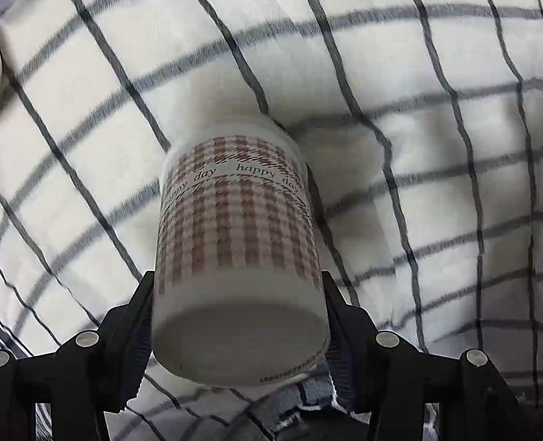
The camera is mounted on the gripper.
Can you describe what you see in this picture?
A white cup-like container with a brown checked band and the words "day happy" is between two black gripper fingers, over a white cloth with dark grid lines.
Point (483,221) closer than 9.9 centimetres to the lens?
No
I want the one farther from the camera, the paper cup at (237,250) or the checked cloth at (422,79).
Between the paper cup at (237,250) and the checked cloth at (422,79), the one lying at greater depth is the checked cloth.
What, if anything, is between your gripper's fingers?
A cup-like object with a checked pattern is between my gripper's fingers.
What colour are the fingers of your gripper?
My gripper's fingers are black.
